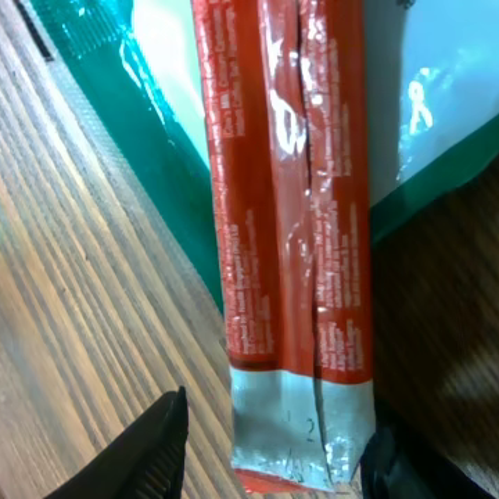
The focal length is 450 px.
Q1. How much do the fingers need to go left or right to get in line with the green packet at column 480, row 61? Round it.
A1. right: 1 in

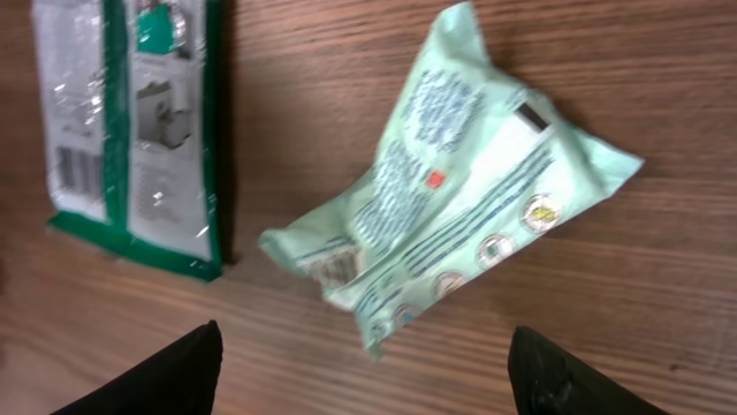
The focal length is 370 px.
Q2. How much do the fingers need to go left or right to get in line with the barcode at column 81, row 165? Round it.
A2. left: 7 in

